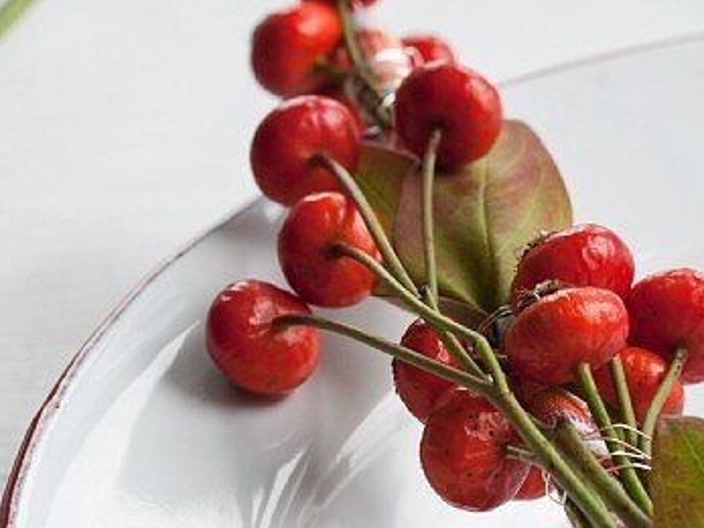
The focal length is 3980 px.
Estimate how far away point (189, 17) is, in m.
0.69
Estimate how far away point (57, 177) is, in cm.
65.1
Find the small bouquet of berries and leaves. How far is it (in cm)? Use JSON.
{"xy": [646, 482], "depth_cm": 51.0}
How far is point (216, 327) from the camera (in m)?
0.54
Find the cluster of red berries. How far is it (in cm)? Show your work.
Pixel: (341, 258)
Edge pixels: (252, 35), (636, 423)
Size in the image = sqrt((636 - 252)^2 + (423 - 35)^2) = 546 px
True size: about 7.4 cm
Distance = focal length * true size / size in the image = 3980 * 7.4 / 546 = 53.9 cm
